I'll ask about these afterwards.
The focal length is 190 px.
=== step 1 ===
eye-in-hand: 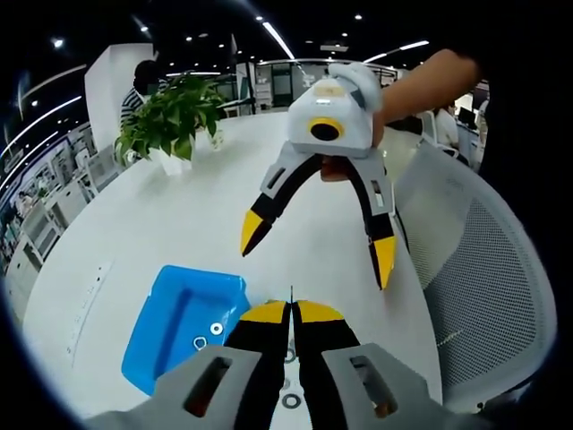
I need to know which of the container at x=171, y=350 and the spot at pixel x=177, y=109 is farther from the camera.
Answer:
Of the two, the container at x=171, y=350 and the spot at pixel x=177, y=109, the farther is the spot at pixel x=177, y=109.
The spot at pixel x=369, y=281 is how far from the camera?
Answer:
As far as I can tell, the spot at pixel x=369, y=281 is 24 cm from the camera.
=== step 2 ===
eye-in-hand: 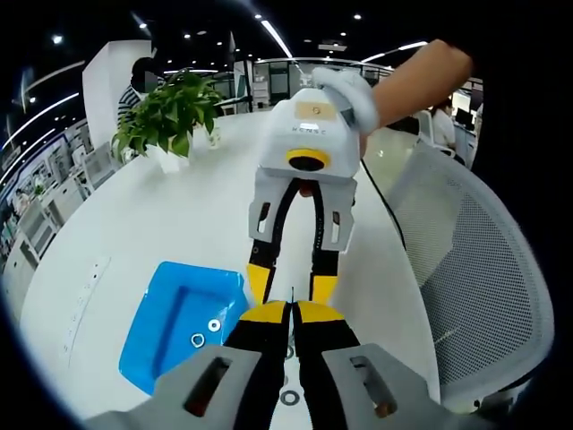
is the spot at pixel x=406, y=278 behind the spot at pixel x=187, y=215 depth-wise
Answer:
no
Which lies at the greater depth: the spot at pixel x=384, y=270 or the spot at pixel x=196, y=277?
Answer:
Between the spot at pixel x=384, y=270 and the spot at pixel x=196, y=277, the greater distance from the camera belongs to the spot at pixel x=384, y=270.
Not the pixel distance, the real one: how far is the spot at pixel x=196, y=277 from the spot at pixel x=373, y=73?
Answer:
Measured point to point, the spot at pixel x=196, y=277 and the spot at pixel x=373, y=73 are 676 cm apart.
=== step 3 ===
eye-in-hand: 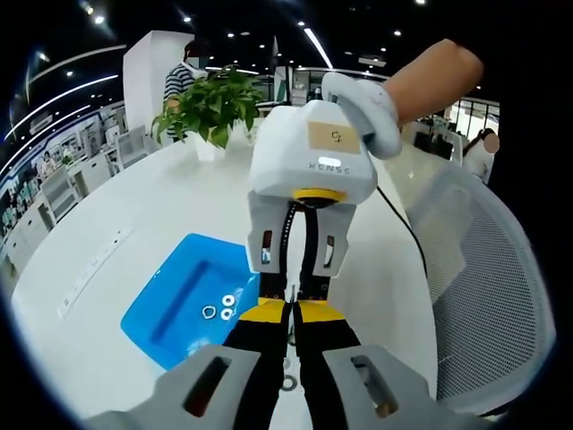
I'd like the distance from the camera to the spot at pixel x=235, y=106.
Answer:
The camera sees the spot at pixel x=235, y=106 at a depth of 50 cm.
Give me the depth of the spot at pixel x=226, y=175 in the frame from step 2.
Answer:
The picture puts the spot at pixel x=226, y=175 in the frame from step 2 at a depth of 50 cm.
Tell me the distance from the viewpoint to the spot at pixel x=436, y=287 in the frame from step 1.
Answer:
The picture puts the spot at pixel x=436, y=287 in the frame from step 1 at a depth of 21 cm.
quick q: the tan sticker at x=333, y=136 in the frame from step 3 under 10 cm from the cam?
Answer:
yes
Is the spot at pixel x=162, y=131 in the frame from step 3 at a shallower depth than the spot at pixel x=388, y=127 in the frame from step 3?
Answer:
no
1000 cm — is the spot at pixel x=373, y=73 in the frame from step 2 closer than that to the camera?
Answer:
yes
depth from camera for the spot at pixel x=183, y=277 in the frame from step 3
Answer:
The spot at pixel x=183, y=277 in the frame from step 3 appears at a camera distance of 22 cm.
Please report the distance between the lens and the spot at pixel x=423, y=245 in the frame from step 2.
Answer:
The distance between the lens and the spot at pixel x=423, y=245 in the frame from step 2 is 28 cm.
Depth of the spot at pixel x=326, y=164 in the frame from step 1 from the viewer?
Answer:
The spot at pixel x=326, y=164 in the frame from step 1 sits 20 cm from the camera.
